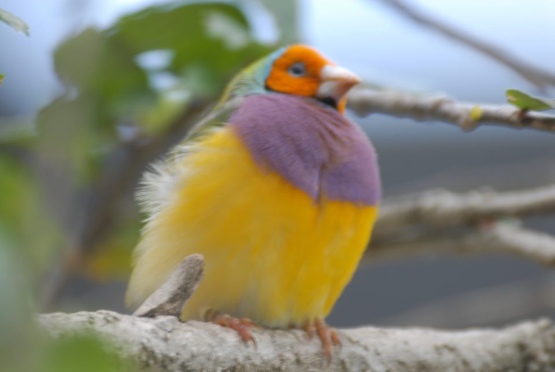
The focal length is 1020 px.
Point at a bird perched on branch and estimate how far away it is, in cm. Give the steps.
Location: (265, 199)
Edge pixels: (217, 322), (323, 58)
Size in pixels = √((323 − 217)² + (322 − 58)²) = 284 px
True size ≈ 8.2 cm
Distance from the camera = focal length × true size / size in pixels = 1020 × 8.2 / 284 = 29.5 cm
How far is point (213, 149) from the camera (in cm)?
29.6
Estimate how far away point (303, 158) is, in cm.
29.5
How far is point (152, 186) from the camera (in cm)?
31.2
